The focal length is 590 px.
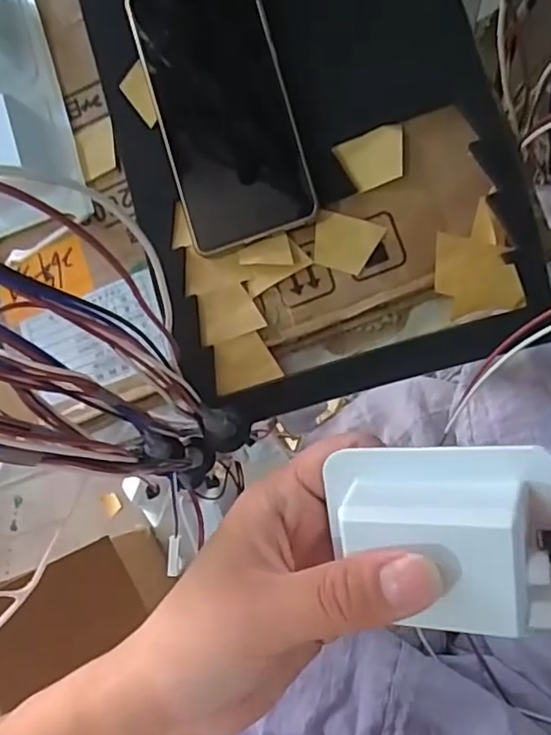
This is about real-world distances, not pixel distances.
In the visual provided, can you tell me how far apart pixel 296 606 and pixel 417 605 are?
3.6cm

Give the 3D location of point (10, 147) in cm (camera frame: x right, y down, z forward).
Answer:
(-15.9, -13.0, 37.0)

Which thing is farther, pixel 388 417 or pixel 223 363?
pixel 388 417

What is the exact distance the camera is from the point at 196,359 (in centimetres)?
36.5

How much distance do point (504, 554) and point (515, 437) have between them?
21.5 centimetres

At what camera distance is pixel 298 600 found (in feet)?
0.578

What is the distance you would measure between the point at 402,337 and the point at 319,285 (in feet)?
0.194

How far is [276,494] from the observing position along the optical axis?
215 mm

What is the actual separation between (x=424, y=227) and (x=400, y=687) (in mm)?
259

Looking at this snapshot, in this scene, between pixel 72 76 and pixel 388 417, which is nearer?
pixel 72 76

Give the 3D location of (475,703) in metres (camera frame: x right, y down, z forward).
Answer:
(0.110, 0.183, 0.308)

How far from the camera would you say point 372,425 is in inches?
17.87

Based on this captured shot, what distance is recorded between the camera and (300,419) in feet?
1.903

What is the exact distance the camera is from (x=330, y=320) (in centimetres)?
36.1

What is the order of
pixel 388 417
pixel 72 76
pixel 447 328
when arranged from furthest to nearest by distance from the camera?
1. pixel 388 417
2. pixel 72 76
3. pixel 447 328

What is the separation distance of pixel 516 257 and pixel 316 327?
0.116 m

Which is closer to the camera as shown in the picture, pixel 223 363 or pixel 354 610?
pixel 354 610

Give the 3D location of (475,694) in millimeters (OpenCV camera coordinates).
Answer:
(110, 180, 310)

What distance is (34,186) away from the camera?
0.385m

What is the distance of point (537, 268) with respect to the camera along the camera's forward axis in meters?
0.326

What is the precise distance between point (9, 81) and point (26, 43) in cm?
2.7

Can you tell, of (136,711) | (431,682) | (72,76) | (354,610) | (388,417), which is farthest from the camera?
(388,417)

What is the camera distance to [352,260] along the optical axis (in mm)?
357
